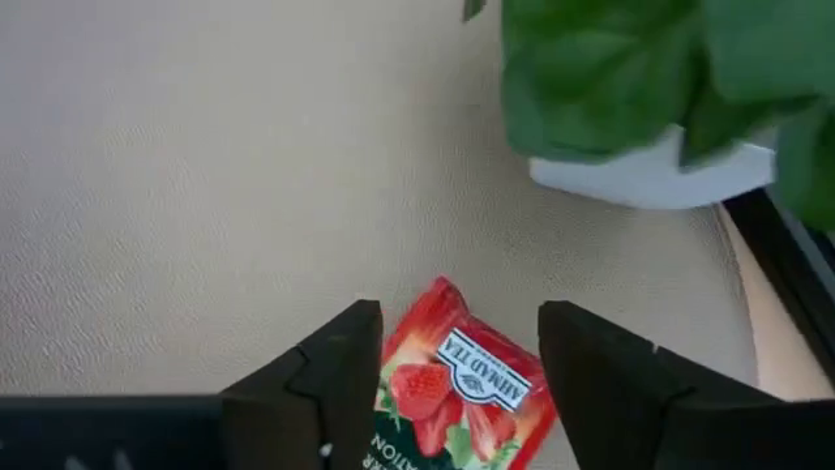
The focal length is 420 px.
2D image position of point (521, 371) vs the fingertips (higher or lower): lower
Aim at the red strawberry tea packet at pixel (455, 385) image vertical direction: down
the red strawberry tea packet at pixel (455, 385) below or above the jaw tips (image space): below
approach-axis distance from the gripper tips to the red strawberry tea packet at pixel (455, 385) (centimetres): 1.9
